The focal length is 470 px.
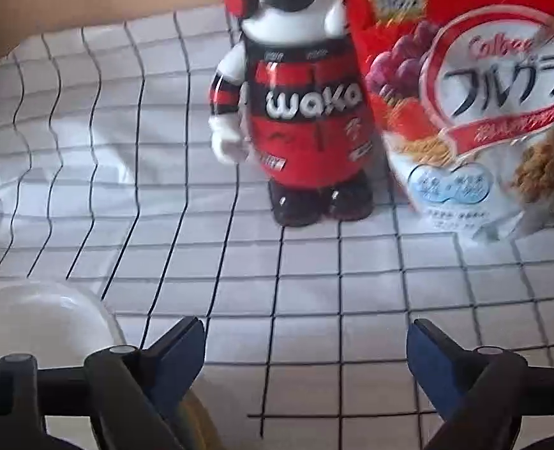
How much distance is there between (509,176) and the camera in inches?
12.37

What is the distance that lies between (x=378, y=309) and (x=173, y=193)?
0.729 feet

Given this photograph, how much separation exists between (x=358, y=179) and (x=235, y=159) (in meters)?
0.11

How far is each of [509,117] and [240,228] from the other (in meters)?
0.24

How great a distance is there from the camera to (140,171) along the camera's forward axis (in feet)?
1.42

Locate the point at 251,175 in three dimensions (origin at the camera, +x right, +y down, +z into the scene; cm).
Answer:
(-2.4, -4.7, 44.5)

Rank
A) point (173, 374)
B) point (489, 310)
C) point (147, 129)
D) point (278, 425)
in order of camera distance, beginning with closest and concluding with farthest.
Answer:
1. point (173, 374)
2. point (278, 425)
3. point (489, 310)
4. point (147, 129)

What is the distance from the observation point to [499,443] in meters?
0.06

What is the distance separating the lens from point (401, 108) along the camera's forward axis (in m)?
0.30

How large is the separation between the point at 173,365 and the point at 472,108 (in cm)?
26.4

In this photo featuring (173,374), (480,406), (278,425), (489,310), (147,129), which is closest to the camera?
(480,406)

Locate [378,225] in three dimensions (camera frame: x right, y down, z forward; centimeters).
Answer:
(8.5, 0.1, 39.3)

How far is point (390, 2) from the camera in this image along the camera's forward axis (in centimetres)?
26.4

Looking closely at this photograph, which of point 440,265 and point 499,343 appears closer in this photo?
point 499,343

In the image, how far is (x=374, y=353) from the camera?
0.988ft

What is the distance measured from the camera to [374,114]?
1.043 feet

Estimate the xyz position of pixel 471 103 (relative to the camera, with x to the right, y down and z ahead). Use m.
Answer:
(0.129, -0.081, 0.291)

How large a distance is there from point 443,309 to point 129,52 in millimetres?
361

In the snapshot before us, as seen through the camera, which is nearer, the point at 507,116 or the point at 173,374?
the point at 173,374

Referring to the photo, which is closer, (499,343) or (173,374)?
(173,374)

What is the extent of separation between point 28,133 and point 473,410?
19.62 inches

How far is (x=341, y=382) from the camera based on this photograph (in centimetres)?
28.9

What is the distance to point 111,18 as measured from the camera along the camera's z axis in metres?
0.41
